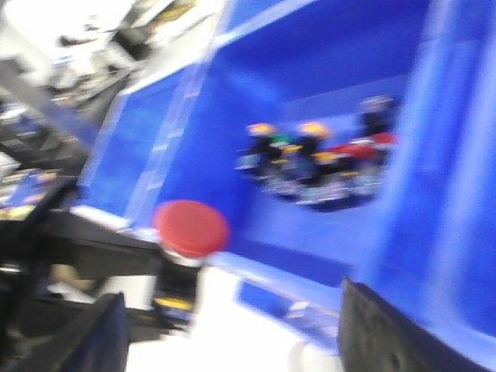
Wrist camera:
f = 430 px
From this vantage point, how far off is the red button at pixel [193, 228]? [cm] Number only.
21.5
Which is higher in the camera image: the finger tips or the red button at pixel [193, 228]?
the red button at pixel [193, 228]
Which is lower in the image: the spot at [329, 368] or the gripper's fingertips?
the spot at [329, 368]
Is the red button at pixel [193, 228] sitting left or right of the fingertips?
left
